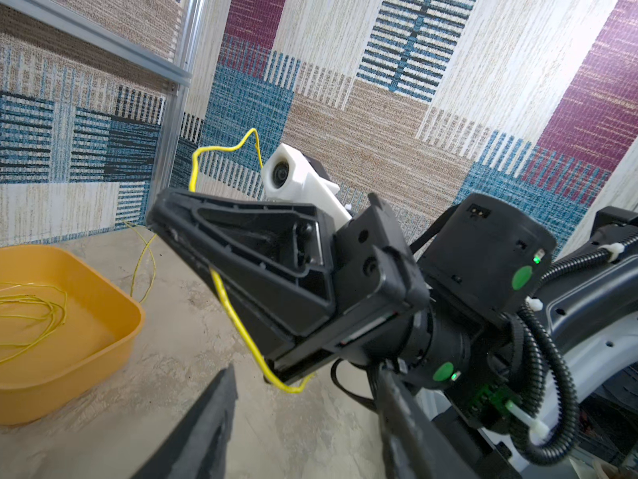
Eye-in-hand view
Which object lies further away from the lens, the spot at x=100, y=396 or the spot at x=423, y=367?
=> The more distant is the spot at x=100, y=396.
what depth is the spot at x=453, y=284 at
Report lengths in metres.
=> Roughly 0.17 meters from the viewpoint.
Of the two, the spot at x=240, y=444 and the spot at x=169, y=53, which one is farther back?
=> The spot at x=169, y=53 is farther.
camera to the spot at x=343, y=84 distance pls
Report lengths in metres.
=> It's about 0.56 meters away.
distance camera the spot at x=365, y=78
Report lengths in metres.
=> Its depth is about 0.55 meters.
